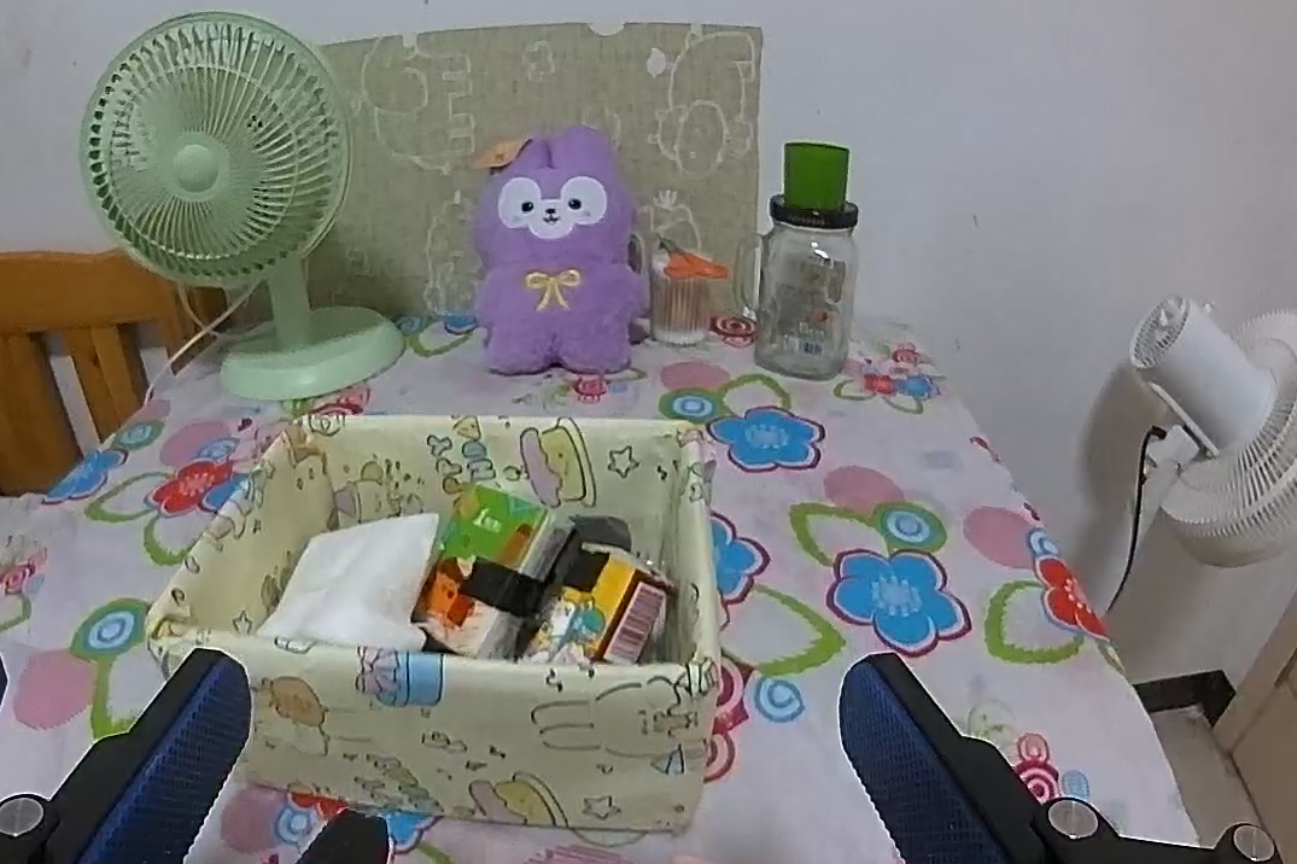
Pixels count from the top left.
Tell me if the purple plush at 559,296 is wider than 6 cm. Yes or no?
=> yes
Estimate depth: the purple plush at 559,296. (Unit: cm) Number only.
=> 58.0
